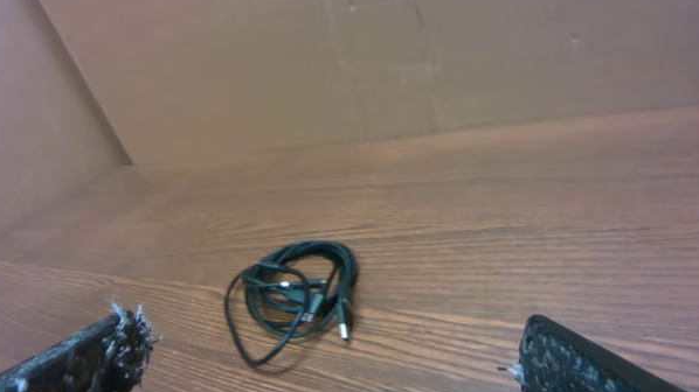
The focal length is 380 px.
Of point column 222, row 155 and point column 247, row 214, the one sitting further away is point column 222, row 155.
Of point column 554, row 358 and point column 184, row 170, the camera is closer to point column 554, row 358.
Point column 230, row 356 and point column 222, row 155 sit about 0.591 m from each other.
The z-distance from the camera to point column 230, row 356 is 0.337 m.
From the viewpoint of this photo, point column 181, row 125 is 0.853 m away.
